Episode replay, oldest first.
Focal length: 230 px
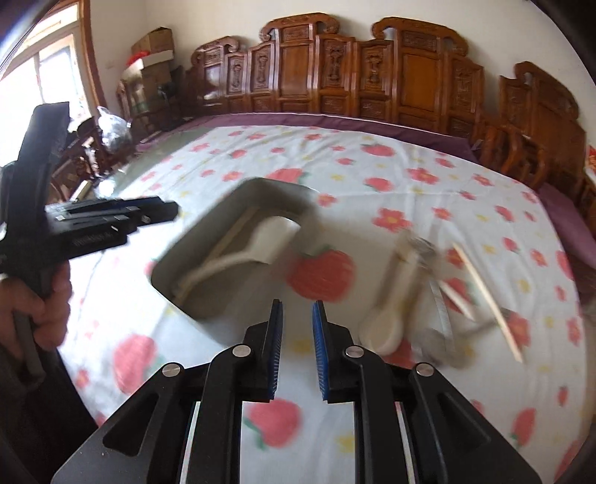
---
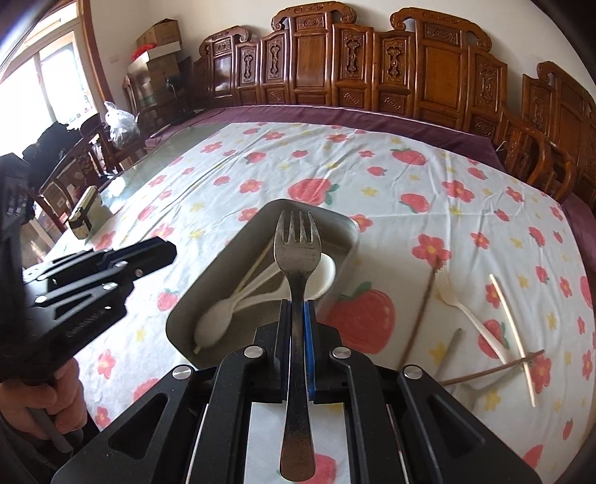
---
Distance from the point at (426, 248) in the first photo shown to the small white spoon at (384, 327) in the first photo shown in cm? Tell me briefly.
About 13.2 centimeters, straight-line.
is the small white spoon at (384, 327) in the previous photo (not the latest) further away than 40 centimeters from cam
no
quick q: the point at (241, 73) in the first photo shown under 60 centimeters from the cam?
no
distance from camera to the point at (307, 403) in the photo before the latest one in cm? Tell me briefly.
16.7 centimeters.
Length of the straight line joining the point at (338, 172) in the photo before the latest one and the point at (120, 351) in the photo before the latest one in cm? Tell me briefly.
45.7 centimeters or so.
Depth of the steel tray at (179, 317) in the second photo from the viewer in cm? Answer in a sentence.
The steel tray at (179, 317) in the second photo sits about 20.1 centimeters away.
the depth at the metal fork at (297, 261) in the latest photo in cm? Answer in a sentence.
Its depth is about 13.9 centimeters.
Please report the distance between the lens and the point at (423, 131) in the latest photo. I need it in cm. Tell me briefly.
Somewhere near 76.2 centimeters.
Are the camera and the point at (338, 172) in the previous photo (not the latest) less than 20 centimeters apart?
no
